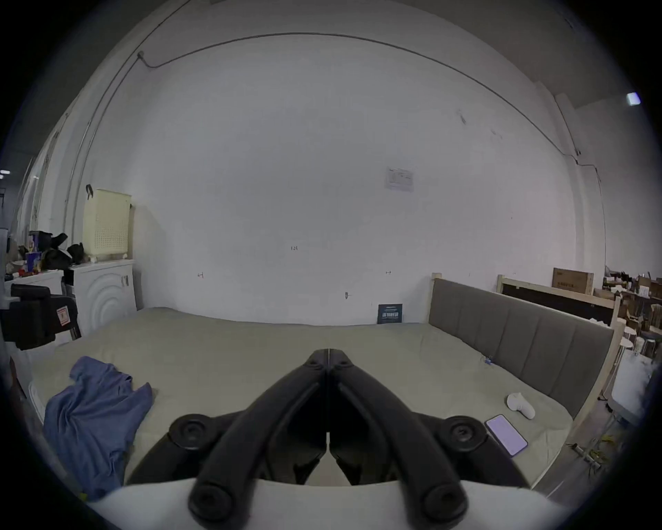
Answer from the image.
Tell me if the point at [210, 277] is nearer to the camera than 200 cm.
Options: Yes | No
Yes
